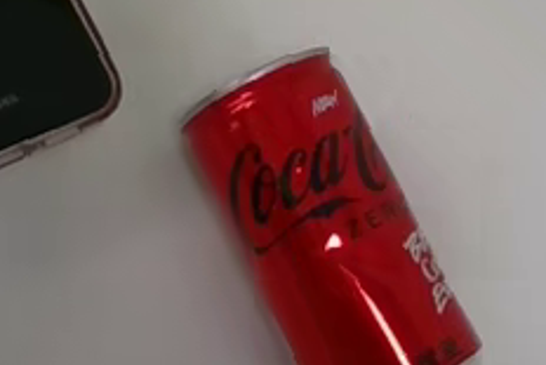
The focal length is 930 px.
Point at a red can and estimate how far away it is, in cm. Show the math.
Pixel: (316, 210)
Edge pixels: (258, 280), (408, 205)
Size in pixels = √((408 - 258)² + (280 - 205)²) = 168 px
True size ≈ 4.9 cm
Depth = focal length · true size / size in pixels = 930 · 4.9 / 168 = 27.1 cm
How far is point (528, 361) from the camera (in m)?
0.326
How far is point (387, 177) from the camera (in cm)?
27.1
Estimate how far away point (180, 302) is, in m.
0.286
